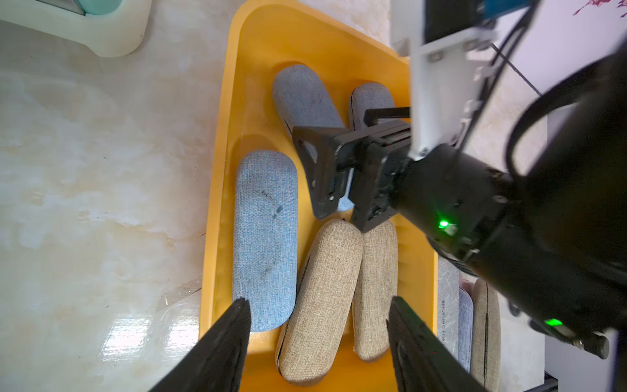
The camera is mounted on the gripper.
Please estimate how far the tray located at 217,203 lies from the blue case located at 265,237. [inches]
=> They're about 2.4 inches apart.
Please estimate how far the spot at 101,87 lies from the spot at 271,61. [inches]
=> They're about 6.0 inches apart.
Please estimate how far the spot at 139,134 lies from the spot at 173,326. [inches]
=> They're about 6.3 inches apart.
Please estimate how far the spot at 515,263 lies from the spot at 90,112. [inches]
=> They're about 11.8 inches apart.
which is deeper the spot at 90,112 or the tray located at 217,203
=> The spot at 90,112 is farther.
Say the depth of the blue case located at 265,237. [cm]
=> Maybe 19.8 centimeters.
